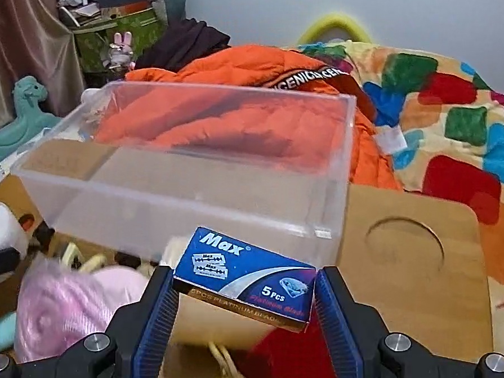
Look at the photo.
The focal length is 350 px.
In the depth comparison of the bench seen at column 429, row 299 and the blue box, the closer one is the blue box.
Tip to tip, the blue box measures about 1.9 in.
